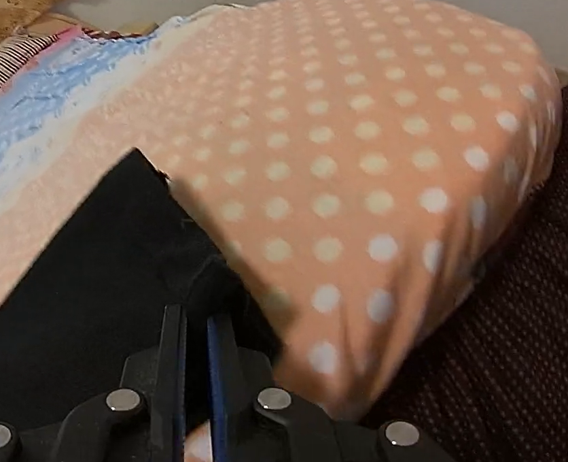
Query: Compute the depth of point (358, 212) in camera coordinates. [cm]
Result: 15.1 cm
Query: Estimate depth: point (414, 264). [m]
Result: 0.136 m
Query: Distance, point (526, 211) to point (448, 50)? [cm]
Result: 8.7 cm
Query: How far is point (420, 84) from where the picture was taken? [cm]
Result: 17.8 cm
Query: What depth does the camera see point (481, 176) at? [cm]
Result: 14.3 cm
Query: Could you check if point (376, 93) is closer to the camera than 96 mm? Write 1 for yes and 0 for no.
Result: 0
